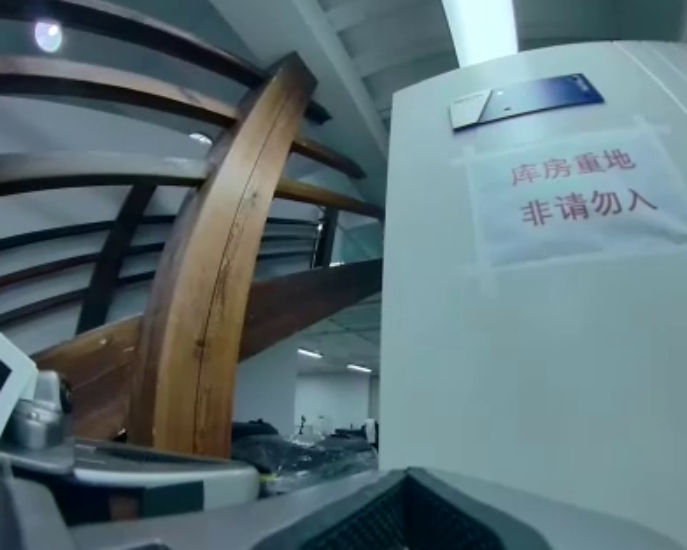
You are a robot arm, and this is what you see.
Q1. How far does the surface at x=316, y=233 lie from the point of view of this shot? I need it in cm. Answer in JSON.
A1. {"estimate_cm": 334.7}

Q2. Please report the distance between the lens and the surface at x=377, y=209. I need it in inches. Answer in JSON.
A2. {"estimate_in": 56.4}

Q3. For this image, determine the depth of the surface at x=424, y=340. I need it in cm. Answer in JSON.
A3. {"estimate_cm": 31.6}

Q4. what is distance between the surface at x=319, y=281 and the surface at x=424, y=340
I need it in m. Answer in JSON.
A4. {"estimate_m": 0.738}

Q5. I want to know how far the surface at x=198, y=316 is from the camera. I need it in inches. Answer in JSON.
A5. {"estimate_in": 17.8}

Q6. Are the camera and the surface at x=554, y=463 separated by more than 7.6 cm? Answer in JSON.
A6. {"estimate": true}

